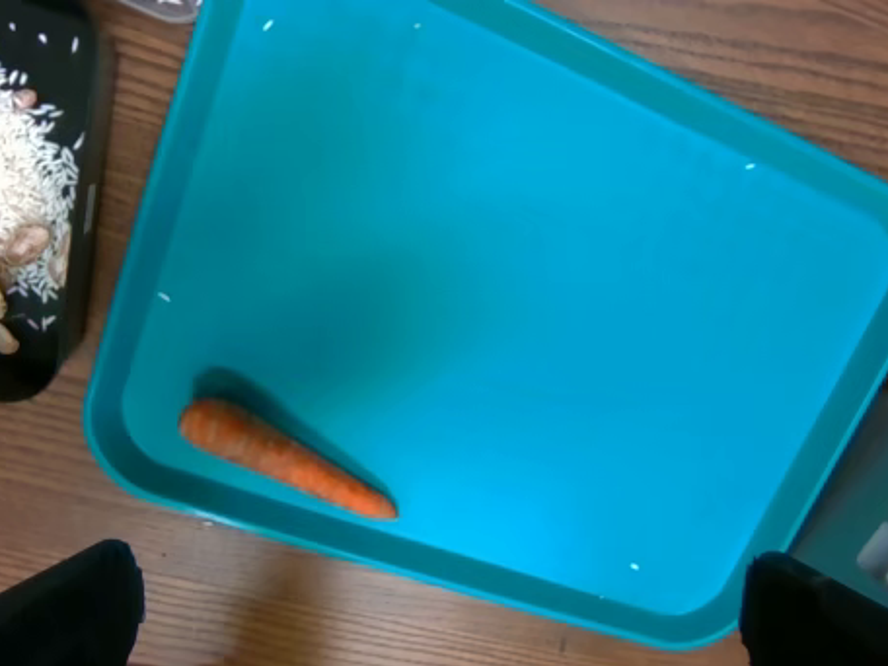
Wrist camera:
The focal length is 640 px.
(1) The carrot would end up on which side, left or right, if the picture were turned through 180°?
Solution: Right
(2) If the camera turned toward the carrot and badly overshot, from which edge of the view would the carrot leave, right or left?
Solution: Right
